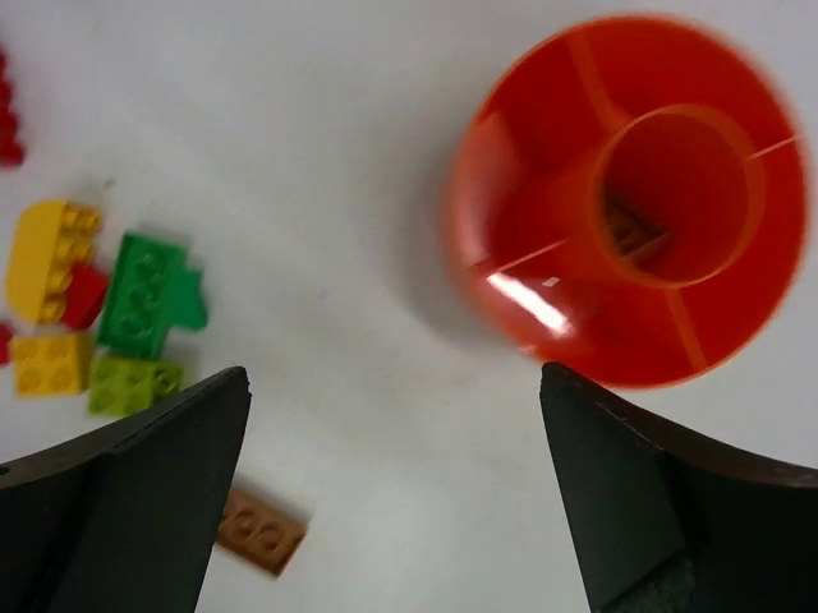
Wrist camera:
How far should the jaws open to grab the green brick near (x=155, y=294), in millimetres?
~52 mm
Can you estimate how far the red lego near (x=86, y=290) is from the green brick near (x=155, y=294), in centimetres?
~3.3 cm
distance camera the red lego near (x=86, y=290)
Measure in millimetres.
~257 mm
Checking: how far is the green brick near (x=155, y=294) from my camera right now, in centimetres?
~26.6 cm
